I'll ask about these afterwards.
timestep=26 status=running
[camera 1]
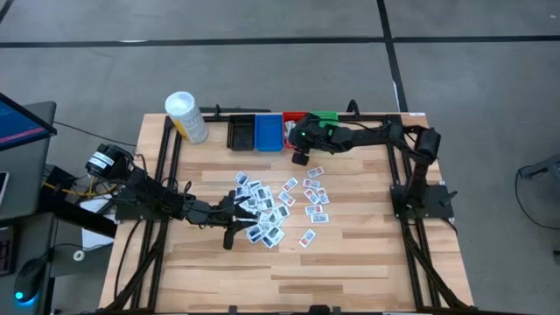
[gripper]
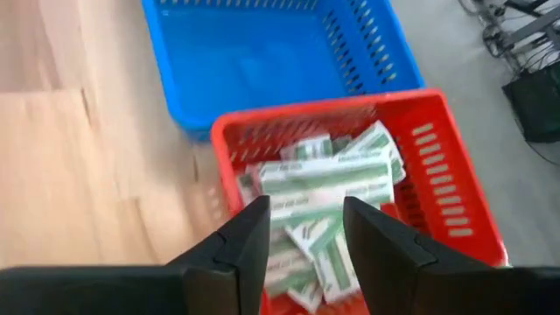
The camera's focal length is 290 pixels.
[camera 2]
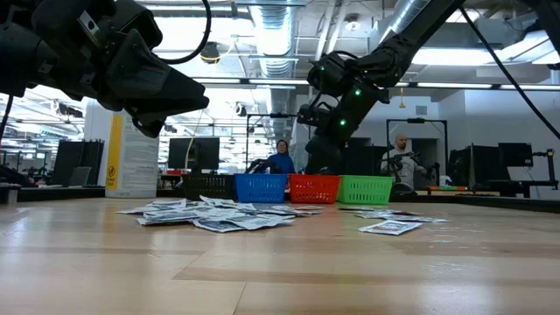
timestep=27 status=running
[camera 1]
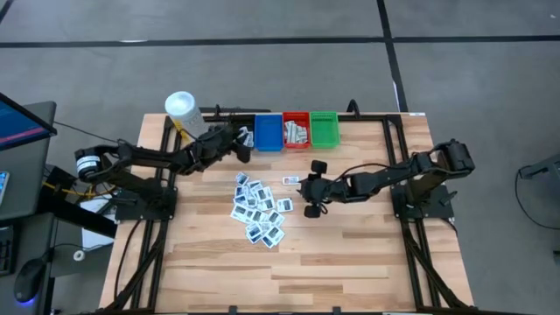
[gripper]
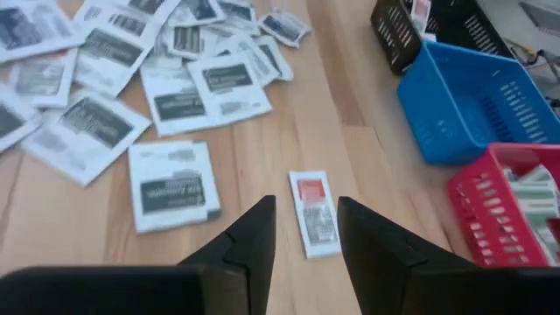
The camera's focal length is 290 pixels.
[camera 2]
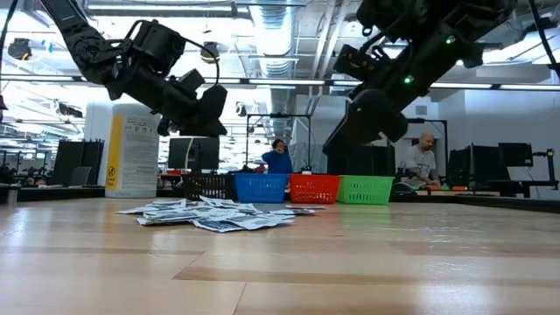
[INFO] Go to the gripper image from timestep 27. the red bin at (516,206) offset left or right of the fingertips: Right: 159 millimeters.
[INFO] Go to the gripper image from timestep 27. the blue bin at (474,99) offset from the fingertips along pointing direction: 254 millimeters.
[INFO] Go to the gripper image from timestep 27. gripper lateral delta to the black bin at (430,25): Right: 191 millimeters.
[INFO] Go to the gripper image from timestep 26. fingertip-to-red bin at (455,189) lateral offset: Right: 102 millimeters.
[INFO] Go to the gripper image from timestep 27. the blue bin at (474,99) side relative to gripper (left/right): Right.
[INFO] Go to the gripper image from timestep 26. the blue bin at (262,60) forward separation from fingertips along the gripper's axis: 119 millimeters.
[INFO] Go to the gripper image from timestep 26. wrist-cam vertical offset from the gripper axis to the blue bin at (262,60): Up: 49 millimeters.
